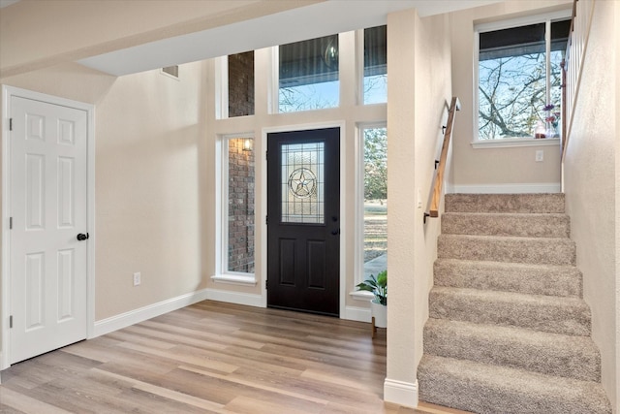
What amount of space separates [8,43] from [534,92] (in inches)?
198

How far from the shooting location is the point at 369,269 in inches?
168

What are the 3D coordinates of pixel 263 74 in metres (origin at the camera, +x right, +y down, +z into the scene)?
(-0.56, -1.57, 4.69)

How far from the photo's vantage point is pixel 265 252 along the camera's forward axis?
4.68m

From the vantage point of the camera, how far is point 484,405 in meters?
2.34

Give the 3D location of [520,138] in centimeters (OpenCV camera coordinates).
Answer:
(246, -80, 462)

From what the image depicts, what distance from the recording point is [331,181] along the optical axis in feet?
14.1

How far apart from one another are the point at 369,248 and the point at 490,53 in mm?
2803

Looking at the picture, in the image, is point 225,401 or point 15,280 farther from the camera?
point 15,280

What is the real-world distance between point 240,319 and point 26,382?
1.91m

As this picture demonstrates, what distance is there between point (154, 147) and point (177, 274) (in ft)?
4.88

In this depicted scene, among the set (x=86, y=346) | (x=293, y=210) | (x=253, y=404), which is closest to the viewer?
(x=253, y=404)

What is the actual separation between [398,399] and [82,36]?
296 centimetres

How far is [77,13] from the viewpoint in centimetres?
241

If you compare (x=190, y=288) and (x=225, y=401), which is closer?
(x=225, y=401)

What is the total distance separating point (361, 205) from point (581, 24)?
7.74ft

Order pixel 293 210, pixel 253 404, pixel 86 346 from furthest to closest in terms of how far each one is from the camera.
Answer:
pixel 293 210 → pixel 86 346 → pixel 253 404

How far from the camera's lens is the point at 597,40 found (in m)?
2.23

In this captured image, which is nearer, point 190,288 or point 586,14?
point 586,14

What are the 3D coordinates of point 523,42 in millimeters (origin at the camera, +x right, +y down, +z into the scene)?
(2497, -1925, 4637)

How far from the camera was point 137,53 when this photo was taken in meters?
3.32

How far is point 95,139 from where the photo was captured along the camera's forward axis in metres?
3.69

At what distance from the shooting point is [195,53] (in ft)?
10.9
